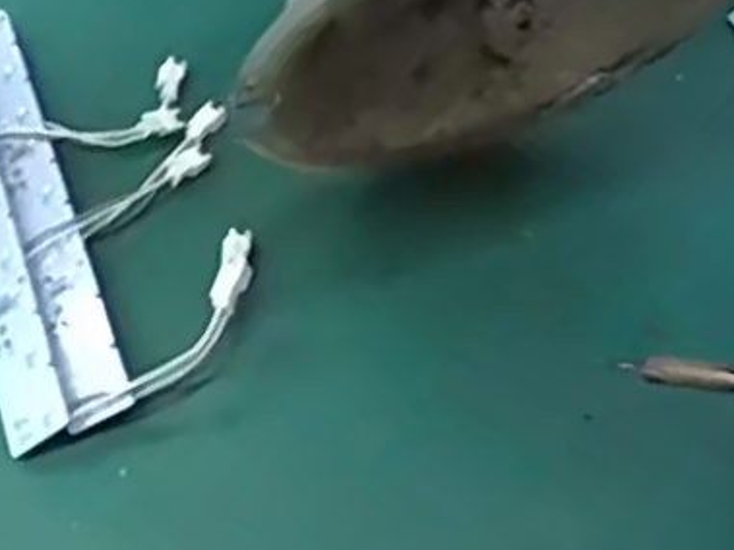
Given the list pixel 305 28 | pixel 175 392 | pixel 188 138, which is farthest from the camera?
pixel 188 138

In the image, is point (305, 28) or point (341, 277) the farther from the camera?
point (341, 277)

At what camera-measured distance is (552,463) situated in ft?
1.408

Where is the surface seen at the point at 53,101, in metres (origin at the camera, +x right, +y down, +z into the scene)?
(-0.132, -0.073, 0.496)

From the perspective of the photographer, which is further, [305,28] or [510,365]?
[510,365]

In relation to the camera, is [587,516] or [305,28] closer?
[305,28]

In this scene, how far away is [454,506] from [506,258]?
93mm

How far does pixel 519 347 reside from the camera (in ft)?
1.450

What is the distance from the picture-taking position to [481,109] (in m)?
0.474

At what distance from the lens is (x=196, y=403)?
42.2 cm

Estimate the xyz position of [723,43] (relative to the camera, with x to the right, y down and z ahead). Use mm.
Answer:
(151, -99, 517)

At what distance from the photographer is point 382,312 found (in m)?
0.444

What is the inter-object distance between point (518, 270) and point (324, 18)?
0.496 feet

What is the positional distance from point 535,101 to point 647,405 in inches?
4.96

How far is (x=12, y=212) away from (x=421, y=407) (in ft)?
0.549

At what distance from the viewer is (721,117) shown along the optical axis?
1.628 ft

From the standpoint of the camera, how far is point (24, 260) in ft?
1.422

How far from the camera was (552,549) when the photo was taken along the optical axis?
0.428 m

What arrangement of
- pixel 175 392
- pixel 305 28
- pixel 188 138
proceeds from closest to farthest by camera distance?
pixel 305 28 → pixel 175 392 → pixel 188 138

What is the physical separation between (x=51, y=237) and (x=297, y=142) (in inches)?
3.91

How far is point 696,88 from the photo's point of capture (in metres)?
0.504

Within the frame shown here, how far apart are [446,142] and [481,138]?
0.017 metres

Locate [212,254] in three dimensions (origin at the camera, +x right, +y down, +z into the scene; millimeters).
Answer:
(-58, -8, 445)
